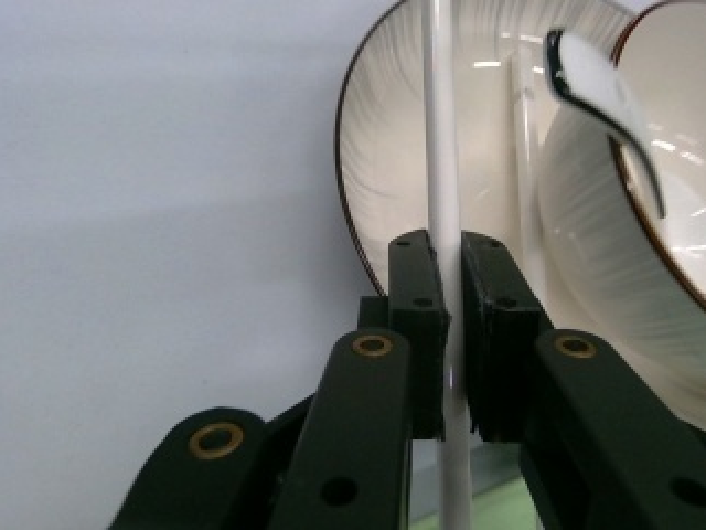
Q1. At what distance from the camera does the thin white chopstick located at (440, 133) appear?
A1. 0.104 metres

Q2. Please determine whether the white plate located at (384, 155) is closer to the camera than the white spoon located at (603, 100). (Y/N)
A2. N

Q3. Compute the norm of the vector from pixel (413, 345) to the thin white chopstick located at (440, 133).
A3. 0.051 metres

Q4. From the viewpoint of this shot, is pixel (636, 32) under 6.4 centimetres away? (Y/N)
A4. N

